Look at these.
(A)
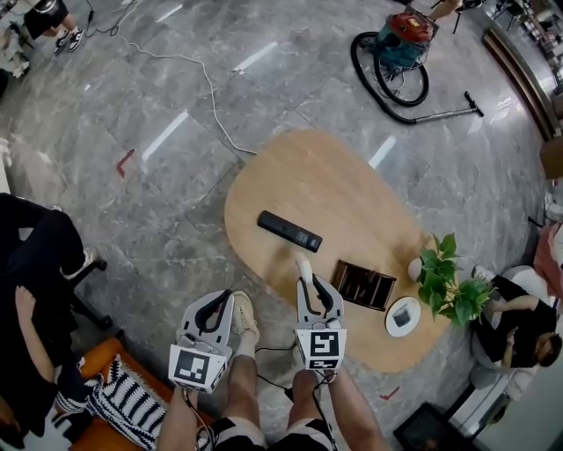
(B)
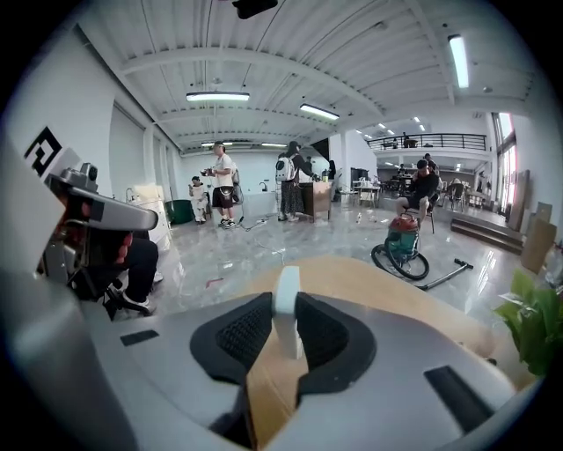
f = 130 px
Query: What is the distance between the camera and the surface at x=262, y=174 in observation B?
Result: 555 cm
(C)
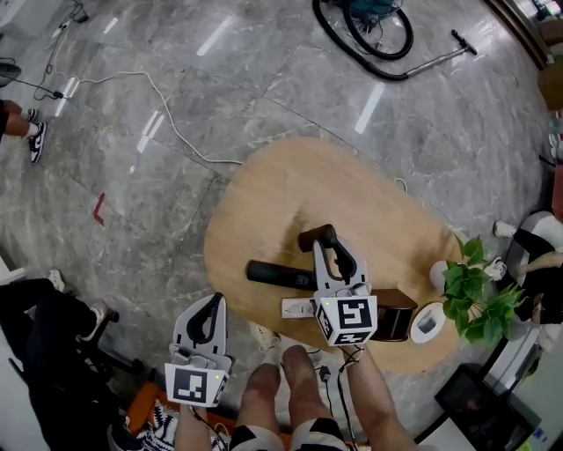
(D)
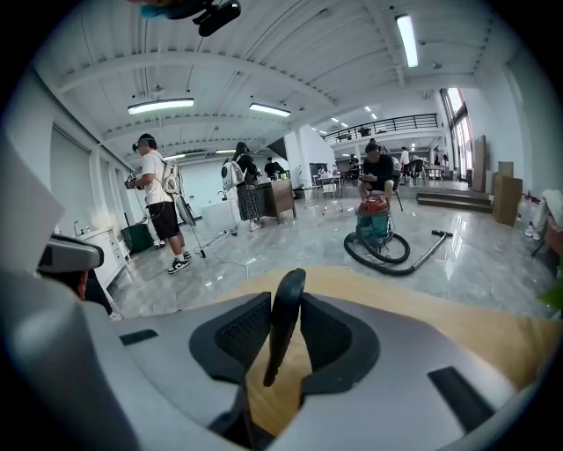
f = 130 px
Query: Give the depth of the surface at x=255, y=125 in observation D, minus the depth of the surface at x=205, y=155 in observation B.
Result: -97 cm
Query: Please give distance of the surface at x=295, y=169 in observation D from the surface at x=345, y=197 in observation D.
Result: 237 cm
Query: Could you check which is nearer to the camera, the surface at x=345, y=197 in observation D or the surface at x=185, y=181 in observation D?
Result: the surface at x=345, y=197 in observation D
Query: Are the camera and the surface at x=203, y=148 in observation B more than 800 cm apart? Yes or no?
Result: no
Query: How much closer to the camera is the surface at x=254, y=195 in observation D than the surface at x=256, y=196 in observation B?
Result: 112 cm
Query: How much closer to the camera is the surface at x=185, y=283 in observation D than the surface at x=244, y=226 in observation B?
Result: 149 cm
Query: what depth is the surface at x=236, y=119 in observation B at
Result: 326 cm
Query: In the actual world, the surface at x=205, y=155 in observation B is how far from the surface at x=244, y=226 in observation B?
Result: 448 cm
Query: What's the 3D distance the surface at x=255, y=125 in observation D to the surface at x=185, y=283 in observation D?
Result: 476 cm
